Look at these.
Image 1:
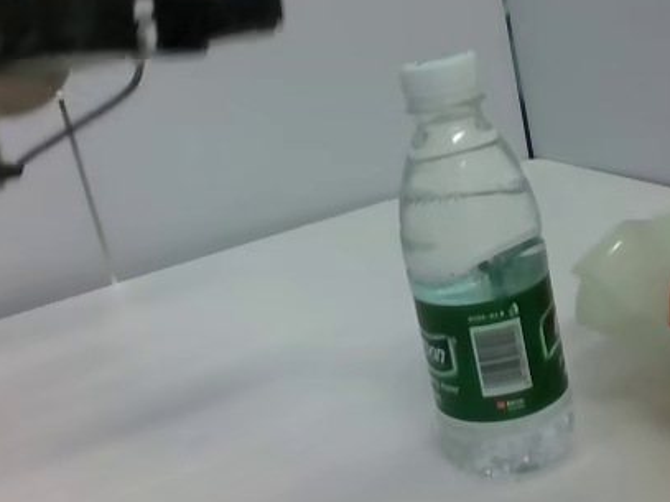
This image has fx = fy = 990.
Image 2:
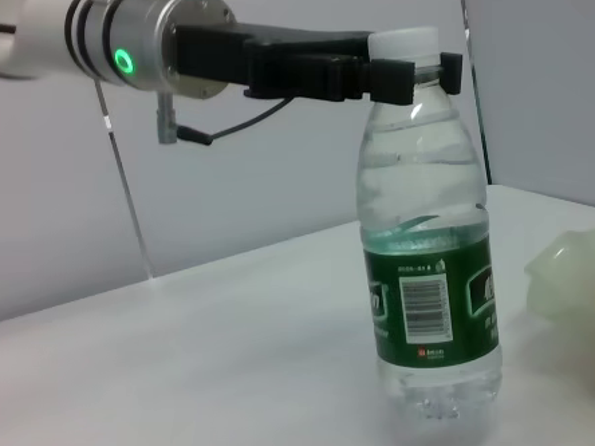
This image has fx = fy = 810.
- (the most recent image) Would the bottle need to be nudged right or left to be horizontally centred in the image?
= left
